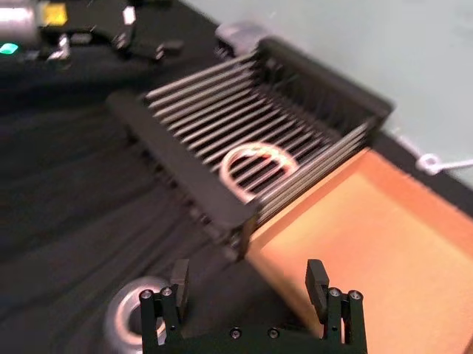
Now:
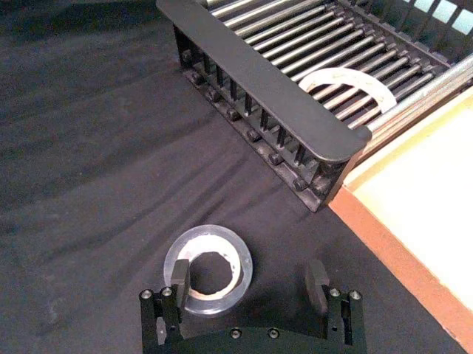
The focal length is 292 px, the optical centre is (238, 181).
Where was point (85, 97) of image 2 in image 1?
[43, 169]
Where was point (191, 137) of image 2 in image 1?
[136, 203]
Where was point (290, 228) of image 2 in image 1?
[214, 277]
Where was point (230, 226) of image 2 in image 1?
[165, 278]
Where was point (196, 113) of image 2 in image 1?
[140, 181]
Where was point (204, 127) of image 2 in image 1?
[147, 194]
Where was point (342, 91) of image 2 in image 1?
[258, 162]
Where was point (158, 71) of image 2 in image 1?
[109, 145]
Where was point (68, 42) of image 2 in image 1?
[29, 119]
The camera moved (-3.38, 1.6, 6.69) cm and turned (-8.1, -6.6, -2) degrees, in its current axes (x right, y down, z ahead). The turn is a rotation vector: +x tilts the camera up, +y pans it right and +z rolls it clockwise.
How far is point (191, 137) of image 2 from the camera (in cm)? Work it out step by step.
Match in image 1: (136, 203)
Lens distortion: small
Without the rotation = (136, 203) rotated by (8.1, 6.6, 2) degrees = (172, 159)
Shift in y = 159 - 137 = 22 px
Pixels from centre = 159 - 181 = -22 px
Depth = (focal length * move down - pixels from centre * move ahead) / shift = (292 * 1.6 - (-22) * 6.69) / 22 = (467.2 - (-147.18)) / 22 = 614.38 / 22 = 27.9 cm
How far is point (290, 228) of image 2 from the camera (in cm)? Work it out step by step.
Match in image 1: (214, 277)
Lens distortion: small
Without the rotation = (214, 277) rotated by (8.1, 6.6, 2) degrees = (245, 232)
Shift in x = 245 - 290 = -45 px
Pixels from centre = 245 - 238 = 7 px
Depth = (focal length * move right - pixels from centre * move ahead) / shift = (292 * (-3.38) - 7 * 6.69) / (-45) = (-986.96 - 46.83) / (-45) = -1033.79 / (-45) = 23.0 cm
